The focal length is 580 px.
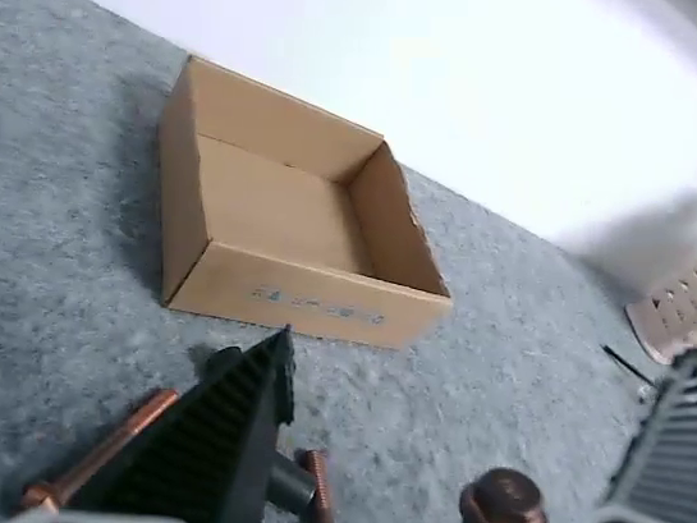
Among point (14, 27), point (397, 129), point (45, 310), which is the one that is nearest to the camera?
point (45, 310)

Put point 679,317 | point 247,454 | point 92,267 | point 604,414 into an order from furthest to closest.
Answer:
point 679,317, point 604,414, point 92,267, point 247,454

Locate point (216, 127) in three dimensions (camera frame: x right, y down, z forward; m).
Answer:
(-0.084, -0.085, 0.364)

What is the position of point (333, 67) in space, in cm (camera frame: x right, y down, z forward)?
(-1.2, -15.3, 45.6)

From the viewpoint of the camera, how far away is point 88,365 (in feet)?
0.756

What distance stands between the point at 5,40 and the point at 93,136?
7.9cm

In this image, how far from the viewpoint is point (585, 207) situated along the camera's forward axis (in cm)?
59.0

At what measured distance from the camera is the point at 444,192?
0.538 metres

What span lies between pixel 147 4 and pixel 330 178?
0.179 metres

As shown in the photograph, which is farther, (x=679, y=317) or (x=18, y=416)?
(x=679, y=317)

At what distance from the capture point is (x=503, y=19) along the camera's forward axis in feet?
1.460

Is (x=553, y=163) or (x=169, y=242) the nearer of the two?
(x=169, y=242)

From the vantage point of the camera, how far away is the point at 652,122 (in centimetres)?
52.6

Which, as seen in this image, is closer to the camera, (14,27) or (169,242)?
(169,242)

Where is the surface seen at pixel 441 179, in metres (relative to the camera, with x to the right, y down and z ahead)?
(0.087, -0.077, 0.543)

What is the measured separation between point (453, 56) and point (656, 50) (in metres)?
0.167

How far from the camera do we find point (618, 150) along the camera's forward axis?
21.38 inches

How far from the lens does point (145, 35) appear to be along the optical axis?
0.414 meters

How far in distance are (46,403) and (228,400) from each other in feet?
0.462

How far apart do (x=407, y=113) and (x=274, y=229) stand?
0.646ft

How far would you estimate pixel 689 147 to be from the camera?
1.803 feet

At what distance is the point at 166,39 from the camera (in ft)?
1.398

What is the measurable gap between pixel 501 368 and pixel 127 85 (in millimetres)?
314
